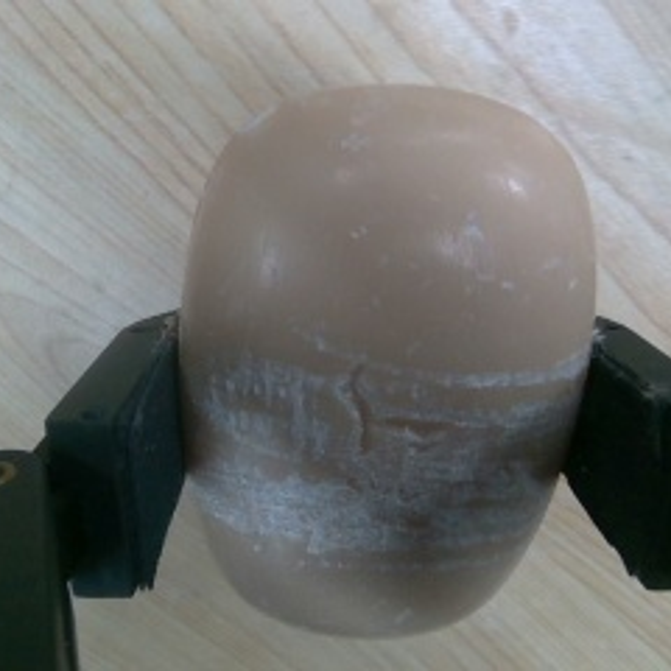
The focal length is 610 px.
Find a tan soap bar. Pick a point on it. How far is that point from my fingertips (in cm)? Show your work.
Where the fingertips would meet: pixel (382, 370), depth ≈ 11.2 cm
Tan soap bar: pixel (387, 314), depth ≈ 6.8 cm
Ahead = object depth - fingertip depth = 6.8 - 11.2 = -4.4 cm
Right of the fingertips ≈ -0.3 cm
Down from the fingertips ≈ -0.9 cm
Straight-line distance = √(ahead² + right² + down²) = √((-4.4)² + (-0.3)² + (-0.9)²) = 4.5 cm
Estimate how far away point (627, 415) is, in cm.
7.7
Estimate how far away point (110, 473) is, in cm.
6.7
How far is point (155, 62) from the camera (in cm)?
11.7
